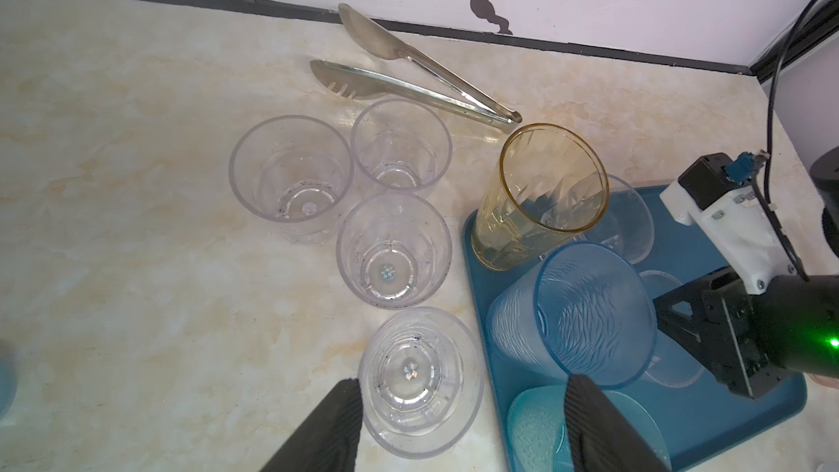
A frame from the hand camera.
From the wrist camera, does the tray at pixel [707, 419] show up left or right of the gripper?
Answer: right
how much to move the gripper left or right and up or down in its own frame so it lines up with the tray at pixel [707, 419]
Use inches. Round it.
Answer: right: 10, then down: 10
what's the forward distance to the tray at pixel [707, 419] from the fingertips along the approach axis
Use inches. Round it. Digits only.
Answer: 6
